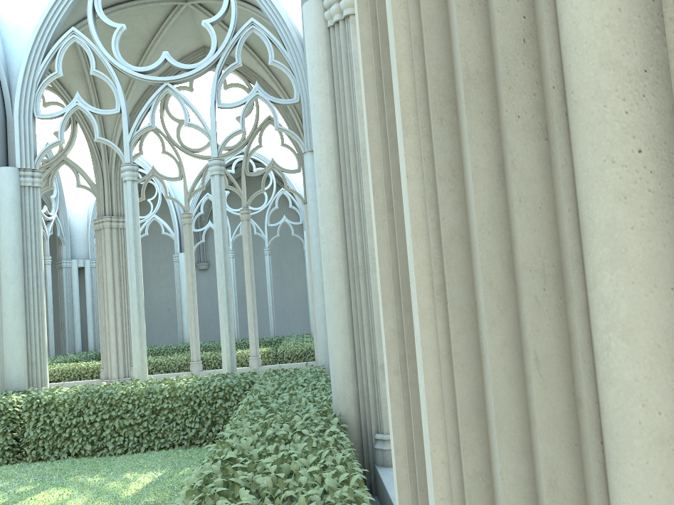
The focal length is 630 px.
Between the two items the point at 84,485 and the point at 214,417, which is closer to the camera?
the point at 84,485

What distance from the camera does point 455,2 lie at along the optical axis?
87 cm

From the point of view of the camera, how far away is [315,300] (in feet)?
30.5

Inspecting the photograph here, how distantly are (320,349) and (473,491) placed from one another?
8435 mm

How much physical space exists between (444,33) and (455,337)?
1.43 feet

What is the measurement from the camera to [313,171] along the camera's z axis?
30.8 feet

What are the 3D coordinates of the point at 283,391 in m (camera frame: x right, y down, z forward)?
(-0.56, 1.45, 6.58)

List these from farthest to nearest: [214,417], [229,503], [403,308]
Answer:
[214,417] → [229,503] → [403,308]

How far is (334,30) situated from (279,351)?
33.3ft

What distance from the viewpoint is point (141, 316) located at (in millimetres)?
9178

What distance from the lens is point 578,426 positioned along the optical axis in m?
0.80

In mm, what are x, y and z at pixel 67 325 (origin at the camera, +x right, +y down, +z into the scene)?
(-9009, 2438, 21055)

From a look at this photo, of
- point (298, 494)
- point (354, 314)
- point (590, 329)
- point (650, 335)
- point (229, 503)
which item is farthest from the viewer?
point (354, 314)

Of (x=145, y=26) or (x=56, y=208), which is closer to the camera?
(x=145, y=26)

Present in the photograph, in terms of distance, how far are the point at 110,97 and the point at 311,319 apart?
8.31m

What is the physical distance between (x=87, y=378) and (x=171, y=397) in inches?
266

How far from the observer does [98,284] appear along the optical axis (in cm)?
1372

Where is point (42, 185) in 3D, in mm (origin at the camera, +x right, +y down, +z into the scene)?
(-6488, -1464, 13923)

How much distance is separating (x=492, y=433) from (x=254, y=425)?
4.05 m

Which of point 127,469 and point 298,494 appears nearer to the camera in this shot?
point 298,494

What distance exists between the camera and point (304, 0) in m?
9.16

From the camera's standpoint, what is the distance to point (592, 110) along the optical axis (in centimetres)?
76

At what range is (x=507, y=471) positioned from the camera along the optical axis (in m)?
0.82
